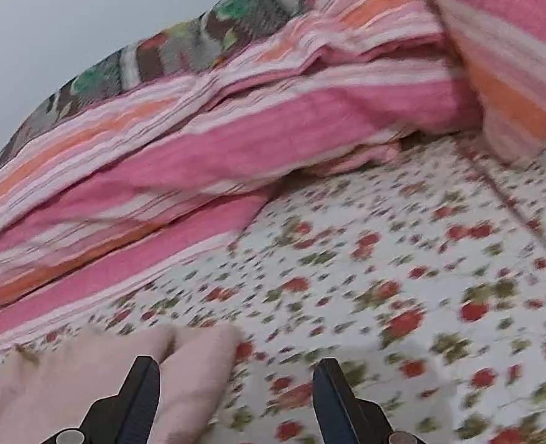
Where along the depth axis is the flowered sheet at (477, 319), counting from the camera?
The range from the camera to the flowered sheet at (477, 319) is 196 millimeters.
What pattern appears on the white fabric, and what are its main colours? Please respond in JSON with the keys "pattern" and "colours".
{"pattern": "floral", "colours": ["red", "green"]}
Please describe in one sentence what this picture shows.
Two dark gripper fingers are positioned before a white sheet with red flowers, with a plain pale pink cloth at the lower left and a rumpled pink, white and orange striped cover behind.
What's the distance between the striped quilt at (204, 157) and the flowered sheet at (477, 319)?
The segment joining the striped quilt at (204, 157) and the flowered sheet at (477, 319) has a length of 335 millimeters.
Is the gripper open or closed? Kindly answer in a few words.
The gripper is open.
